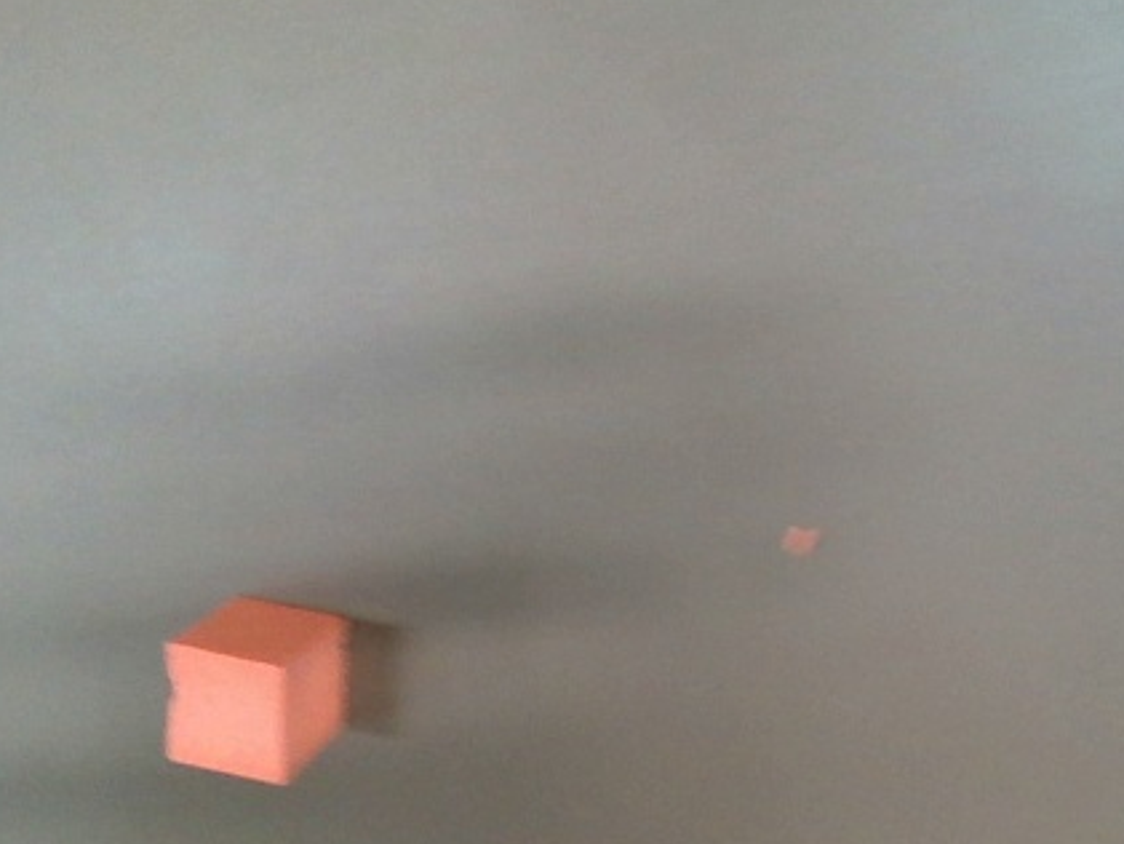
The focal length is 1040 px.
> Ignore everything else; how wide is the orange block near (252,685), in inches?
3.2 inches.
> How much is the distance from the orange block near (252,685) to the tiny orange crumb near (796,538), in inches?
10.0 inches.
